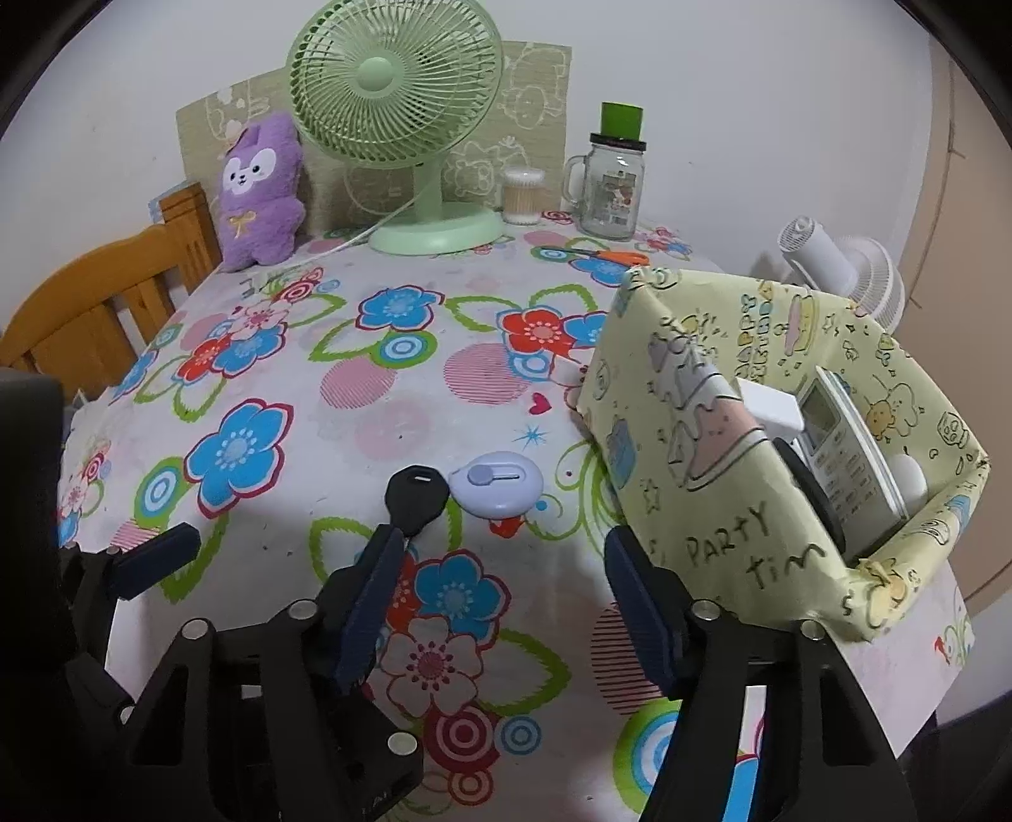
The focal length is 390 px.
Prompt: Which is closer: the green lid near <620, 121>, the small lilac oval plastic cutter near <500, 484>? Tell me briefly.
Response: It looks like the small lilac oval plastic cutter is nearer.

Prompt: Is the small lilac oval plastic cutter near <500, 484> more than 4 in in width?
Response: no

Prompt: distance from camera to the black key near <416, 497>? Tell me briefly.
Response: The black key near <416, 497> sits about 7.2 in away.

